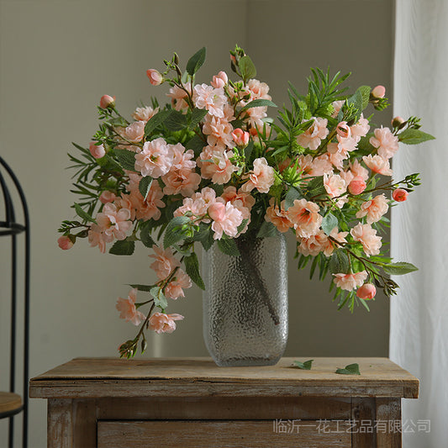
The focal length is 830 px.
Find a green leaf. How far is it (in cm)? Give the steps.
Position in the image: (398, 268)
Endpoints: (382, 268), (418, 268)
Apparent size = 418 - 382 = 36 px
Physical size: about 6.0 cm
Depth = focal length * physical size / apparent size = 830 * 6.0 / 36 = 138.3 cm
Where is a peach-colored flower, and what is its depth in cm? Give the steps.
Position in the image: (154, 158)
Endpoints: (142, 175), (166, 142)
Apparent size = sqrt((166 - 142)^2 + (175 - 142)^2) = 41 px
Physical size: about 6.4 cm
Depth = focal length * physical size / apparent size = 830 * 6.4 / 41 = 129.6 cm
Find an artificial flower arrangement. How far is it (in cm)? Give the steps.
Position in the image: (242, 182)
Endpoints: (76, 192), (416, 175)
Apparent size = sqrt((416 - 76)^2 + (192 - 175)^2) = 340 px
Physical size: about 57.0 cm
Depth = focal length * physical size / apparent size = 830 * 57.0 / 340 = 139.1 cm
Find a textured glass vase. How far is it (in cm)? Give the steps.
Position in the image: (246, 303)
Endpoints: (241, 365), (251, 234)
Apparent size = sqrt((251 - 241)^2 + (365 - 234)^2) = 131 px
Physical size: about 23.1 cm
Depth = focal length * physical size / apparent size = 830 * 23.1 / 131 = 146.4 cm
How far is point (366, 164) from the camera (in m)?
1.40
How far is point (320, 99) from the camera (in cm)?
140.0
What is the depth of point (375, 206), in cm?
138.1
